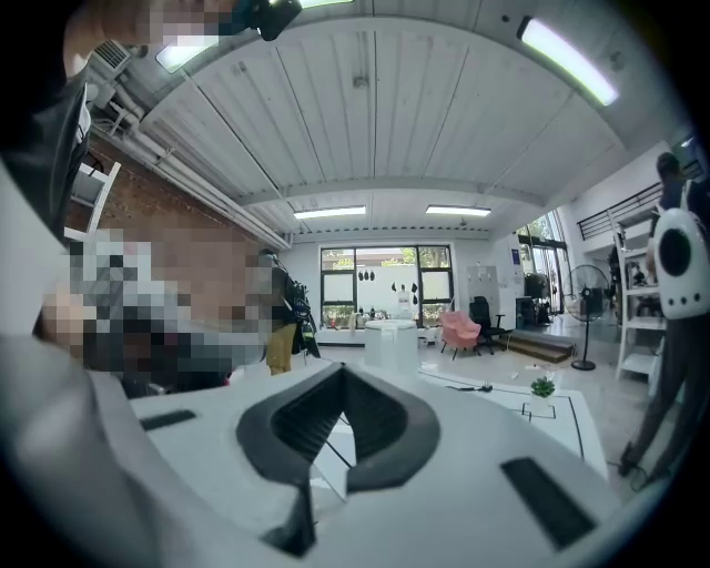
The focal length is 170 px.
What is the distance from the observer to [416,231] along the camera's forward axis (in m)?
3.955

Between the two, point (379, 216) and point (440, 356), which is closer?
point (440, 356)

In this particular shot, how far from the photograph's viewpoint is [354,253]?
4464mm

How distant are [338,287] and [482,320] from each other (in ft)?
11.458

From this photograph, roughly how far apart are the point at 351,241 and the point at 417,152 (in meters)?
2.774

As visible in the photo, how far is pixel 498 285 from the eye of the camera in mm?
3167

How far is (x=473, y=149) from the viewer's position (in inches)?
56.45

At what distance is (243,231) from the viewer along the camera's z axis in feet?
9.569

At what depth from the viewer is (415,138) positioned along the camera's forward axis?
1.469 metres

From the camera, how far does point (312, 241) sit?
4.296 m

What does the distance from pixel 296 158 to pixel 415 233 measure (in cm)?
322.1

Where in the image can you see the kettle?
[392,342]

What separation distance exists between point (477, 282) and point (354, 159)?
140.57 inches

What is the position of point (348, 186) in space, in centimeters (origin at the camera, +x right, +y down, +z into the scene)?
(3.8, -142.6, 225.9)

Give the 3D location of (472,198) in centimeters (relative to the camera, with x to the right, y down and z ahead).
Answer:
(228.2, -156.4, 242.9)

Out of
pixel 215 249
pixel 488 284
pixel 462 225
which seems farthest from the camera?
pixel 488 284

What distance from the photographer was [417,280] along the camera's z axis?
4.188m

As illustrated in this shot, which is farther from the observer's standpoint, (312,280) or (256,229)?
(312,280)
